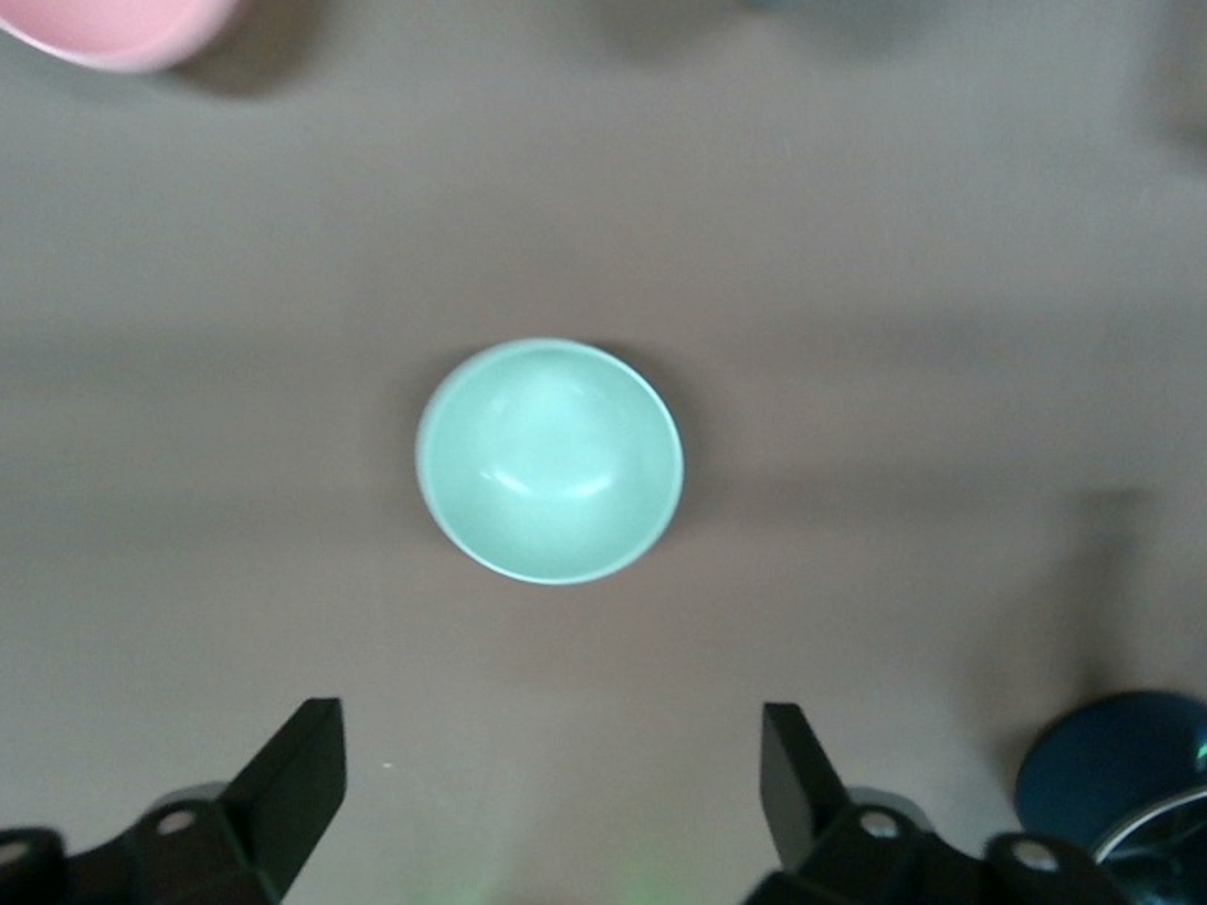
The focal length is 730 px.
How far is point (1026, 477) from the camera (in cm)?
43.5
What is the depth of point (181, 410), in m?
0.423
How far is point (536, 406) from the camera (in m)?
0.419
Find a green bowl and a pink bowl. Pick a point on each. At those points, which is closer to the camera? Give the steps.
Green bowl: at (547, 447), depth ~ 42.9 cm
Pink bowl: at (123, 36), depth ~ 33.3 cm
Comparison: 33.3 < 42.9
Answer: pink bowl
